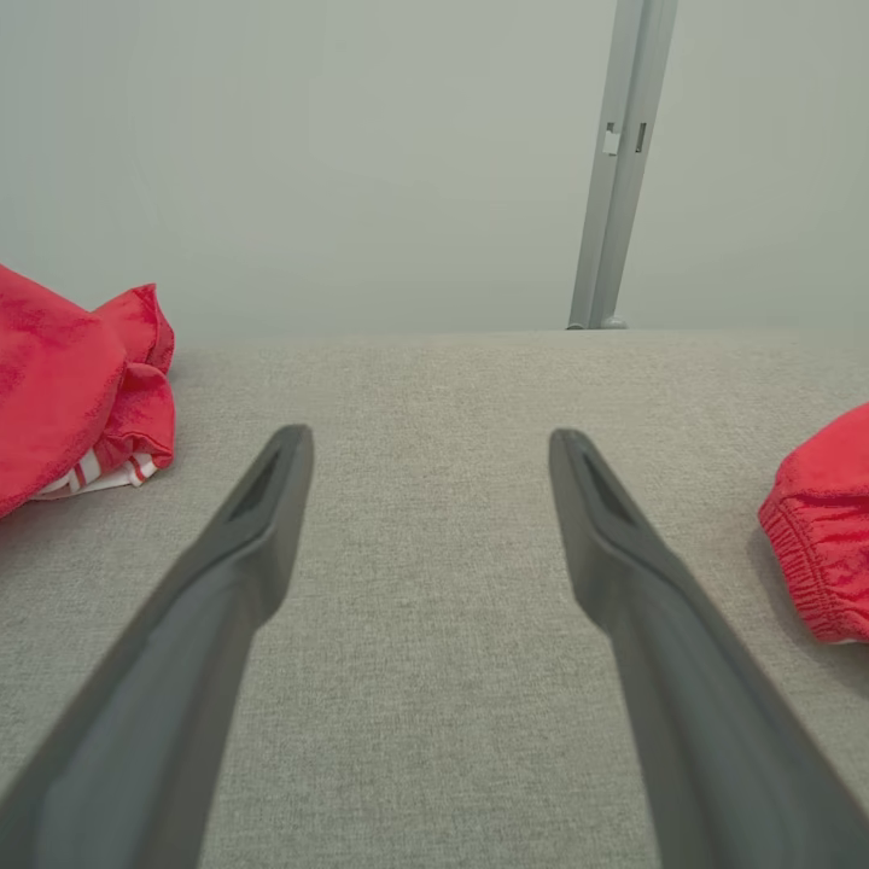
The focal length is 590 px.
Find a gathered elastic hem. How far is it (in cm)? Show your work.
Location: (798, 567)
Opposite edges: (767, 498), (832, 642)
Size in the image = sqrt((832 - 767)**2 + (642 - 498)**2) = 158 px
Real size ~ 6.4 cm
Distance = focal length * real size / size in the image = 590 * 6.4 / 158 = 23.9 cm
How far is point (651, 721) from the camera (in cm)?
6.7
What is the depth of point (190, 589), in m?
0.072
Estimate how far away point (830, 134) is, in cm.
74.3
